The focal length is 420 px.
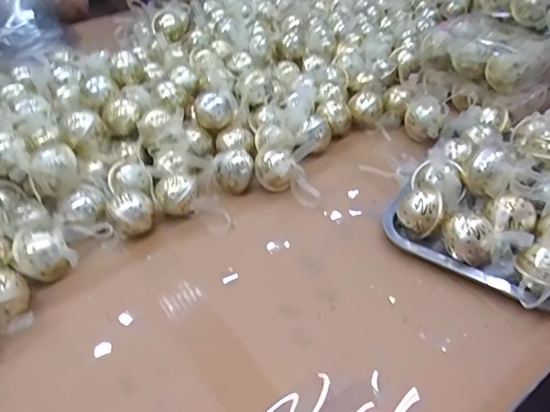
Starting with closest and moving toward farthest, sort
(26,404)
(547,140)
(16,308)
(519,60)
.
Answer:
(26,404) → (16,308) → (547,140) → (519,60)

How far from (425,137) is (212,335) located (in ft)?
1.380

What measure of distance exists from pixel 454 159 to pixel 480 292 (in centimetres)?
17.7

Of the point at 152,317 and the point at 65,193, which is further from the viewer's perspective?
the point at 65,193

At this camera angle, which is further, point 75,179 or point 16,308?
point 75,179

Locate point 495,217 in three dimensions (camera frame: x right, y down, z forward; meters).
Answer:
(0.234, 0.012, 0.441)

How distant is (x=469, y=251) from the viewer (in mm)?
422

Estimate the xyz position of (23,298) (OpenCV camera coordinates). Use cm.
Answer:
(-25.0, 9.2, 41.4)

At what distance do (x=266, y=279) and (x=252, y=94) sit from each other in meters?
0.297

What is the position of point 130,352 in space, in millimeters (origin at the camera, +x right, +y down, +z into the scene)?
(-139, 142, 401)

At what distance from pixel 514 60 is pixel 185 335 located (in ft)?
1.837

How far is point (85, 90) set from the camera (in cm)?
58.4

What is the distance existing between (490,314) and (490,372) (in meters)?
0.060

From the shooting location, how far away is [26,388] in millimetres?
371

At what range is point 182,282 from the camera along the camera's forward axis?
0.454 metres

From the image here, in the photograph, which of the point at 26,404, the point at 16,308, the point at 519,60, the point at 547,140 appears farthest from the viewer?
the point at 519,60

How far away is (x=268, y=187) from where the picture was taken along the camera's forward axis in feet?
1.796

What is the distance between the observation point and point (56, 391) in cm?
37.1

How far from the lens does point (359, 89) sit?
70.5 cm

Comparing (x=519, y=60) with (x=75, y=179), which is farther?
(x=519, y=60)

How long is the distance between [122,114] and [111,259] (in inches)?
7.96

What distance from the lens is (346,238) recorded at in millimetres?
488

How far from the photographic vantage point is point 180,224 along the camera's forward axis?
515 millimetres
